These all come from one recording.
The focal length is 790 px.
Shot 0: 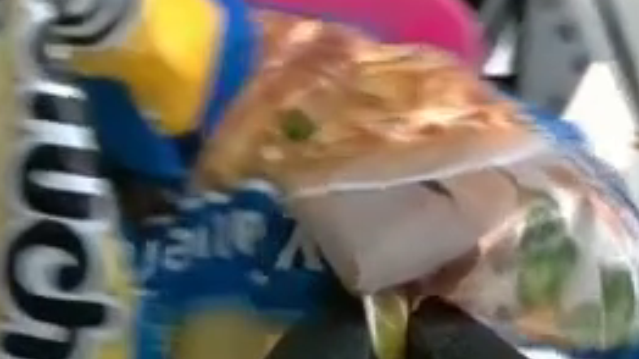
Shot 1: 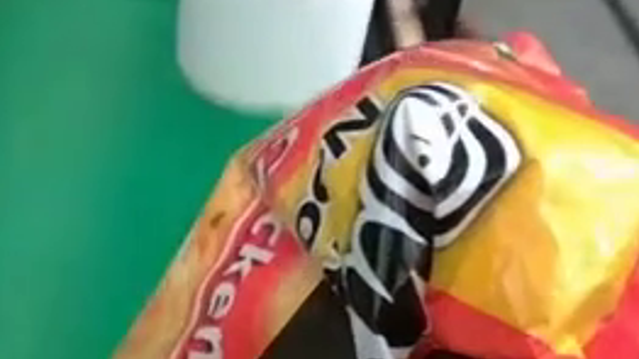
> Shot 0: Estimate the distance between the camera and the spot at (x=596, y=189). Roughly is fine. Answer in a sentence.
It's about 109 mm away.
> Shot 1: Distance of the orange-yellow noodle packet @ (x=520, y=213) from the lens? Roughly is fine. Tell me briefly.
Close to 81 mm.
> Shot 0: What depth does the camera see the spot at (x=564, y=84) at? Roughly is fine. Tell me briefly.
Close to 323 mm.
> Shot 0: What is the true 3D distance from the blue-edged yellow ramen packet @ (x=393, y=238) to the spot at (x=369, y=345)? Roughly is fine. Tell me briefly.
Roughly 17 mm in a straight line.
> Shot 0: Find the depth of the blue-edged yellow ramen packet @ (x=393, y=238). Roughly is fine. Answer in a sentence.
It's 98 mm away.
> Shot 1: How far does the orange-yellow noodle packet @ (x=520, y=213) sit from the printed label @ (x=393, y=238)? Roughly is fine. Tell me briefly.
Around 13 mm.
